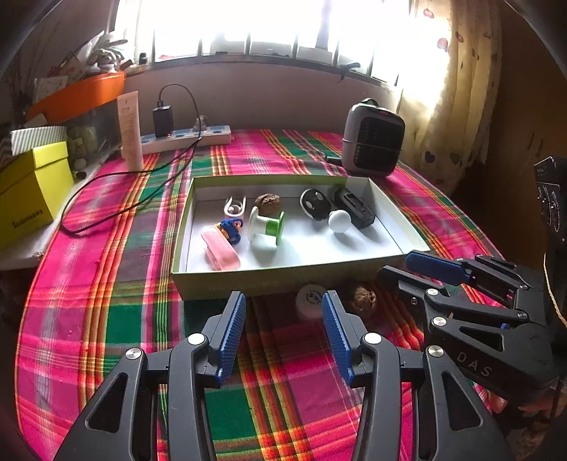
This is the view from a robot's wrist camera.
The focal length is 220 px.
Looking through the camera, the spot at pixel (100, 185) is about 10.7 in away.
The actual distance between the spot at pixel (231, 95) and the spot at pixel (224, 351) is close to 25.0 in.
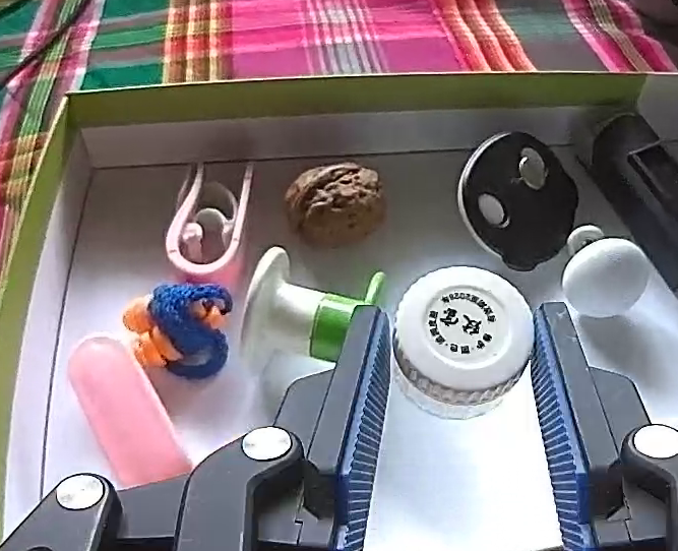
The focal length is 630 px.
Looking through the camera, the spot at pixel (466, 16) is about 10.7 in away.
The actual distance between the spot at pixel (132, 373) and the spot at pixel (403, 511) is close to 2.9 in.
